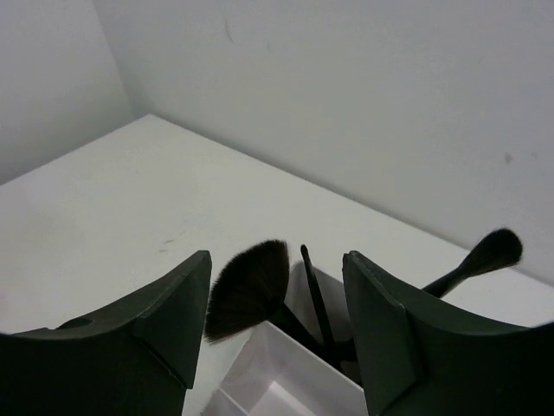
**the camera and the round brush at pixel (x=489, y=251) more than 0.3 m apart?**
no

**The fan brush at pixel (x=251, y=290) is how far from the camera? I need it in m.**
around 0.227 m

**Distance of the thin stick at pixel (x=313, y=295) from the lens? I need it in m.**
around 0.243 m

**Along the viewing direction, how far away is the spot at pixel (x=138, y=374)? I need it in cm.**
around 7.4 cm

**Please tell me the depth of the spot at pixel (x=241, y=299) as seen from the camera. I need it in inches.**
around 8.8 in

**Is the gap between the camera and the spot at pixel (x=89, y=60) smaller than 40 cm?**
no

